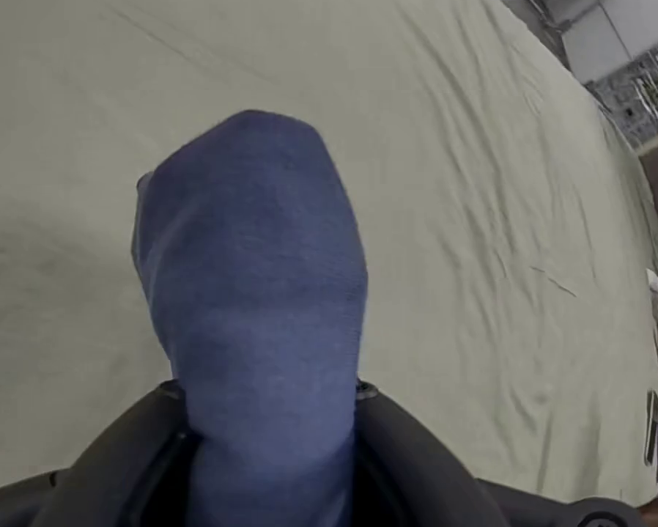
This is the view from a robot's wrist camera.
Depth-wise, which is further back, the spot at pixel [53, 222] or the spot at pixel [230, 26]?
The spot at pixel [230, 26]
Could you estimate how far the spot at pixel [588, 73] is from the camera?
254.5 cm
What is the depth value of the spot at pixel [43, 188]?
21.7 cm
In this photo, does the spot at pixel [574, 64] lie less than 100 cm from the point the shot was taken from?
No
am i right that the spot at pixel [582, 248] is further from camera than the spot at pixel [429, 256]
Yes
